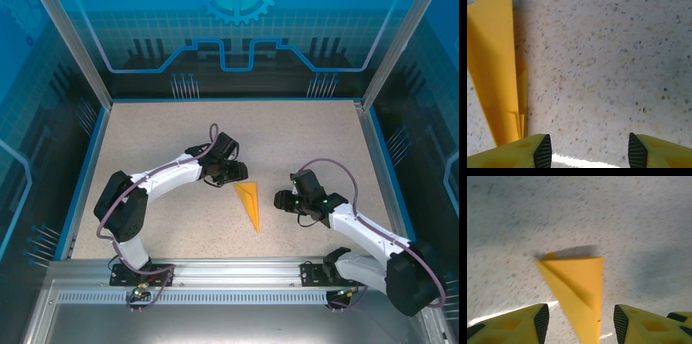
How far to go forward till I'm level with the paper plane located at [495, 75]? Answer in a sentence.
Ignoring sideways offset, the paper plane located at [495, 75] is ahead of the fingertips along the approach axis by 90 mm.
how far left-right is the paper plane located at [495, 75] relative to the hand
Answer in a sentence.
For the fingers to line up with the paper plane located at [495, 75], the hand should shift 81 mm to the left.
